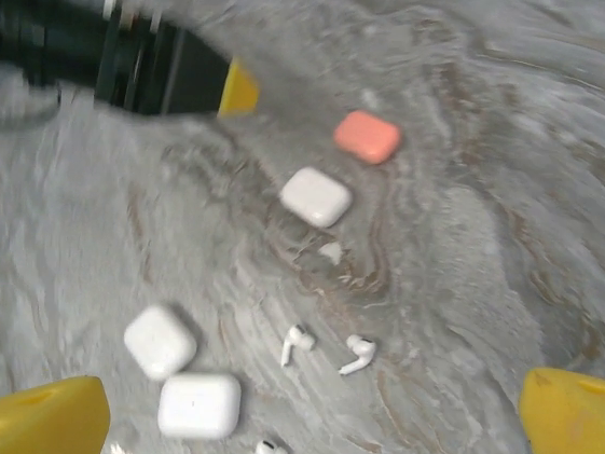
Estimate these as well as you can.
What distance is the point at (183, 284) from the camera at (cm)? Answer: 36.9 centimetres.
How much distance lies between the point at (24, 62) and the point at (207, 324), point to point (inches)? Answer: 8.6 inches.
